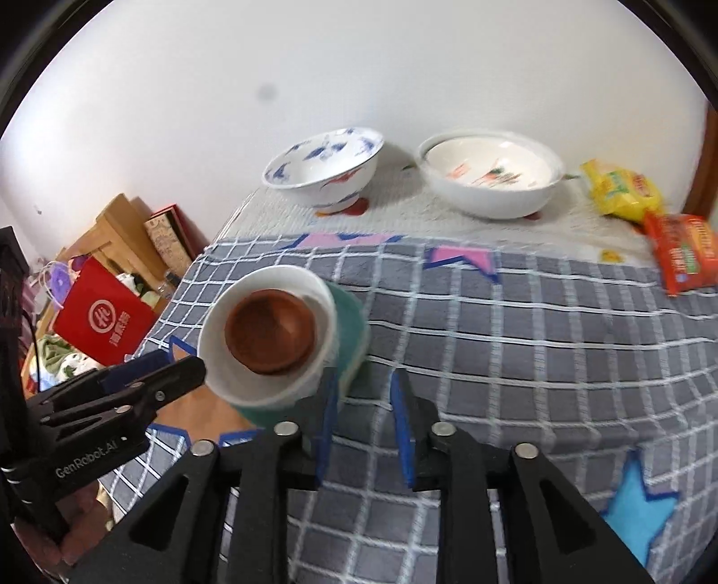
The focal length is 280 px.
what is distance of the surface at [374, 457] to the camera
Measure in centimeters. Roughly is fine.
19 centimeters
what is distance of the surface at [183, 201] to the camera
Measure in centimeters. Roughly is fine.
58 centimeters
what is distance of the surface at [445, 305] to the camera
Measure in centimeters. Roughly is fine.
26 centimeters
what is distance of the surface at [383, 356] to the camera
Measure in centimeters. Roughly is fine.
24 centimeters
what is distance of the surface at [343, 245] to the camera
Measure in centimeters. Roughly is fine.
32 centimeters
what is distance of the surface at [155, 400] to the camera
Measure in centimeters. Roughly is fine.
10 centimeters
